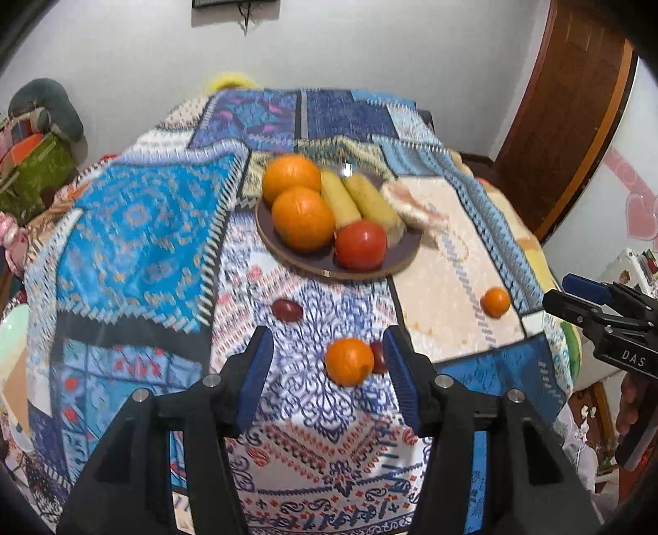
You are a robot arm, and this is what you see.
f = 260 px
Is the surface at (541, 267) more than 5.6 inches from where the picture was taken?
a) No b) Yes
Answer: b
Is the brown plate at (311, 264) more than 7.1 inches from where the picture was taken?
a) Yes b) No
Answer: a
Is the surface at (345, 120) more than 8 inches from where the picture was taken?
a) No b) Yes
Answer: b
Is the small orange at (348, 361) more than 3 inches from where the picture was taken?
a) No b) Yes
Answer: b
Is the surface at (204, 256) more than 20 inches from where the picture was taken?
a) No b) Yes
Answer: a
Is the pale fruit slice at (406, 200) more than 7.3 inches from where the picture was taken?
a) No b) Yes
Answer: b
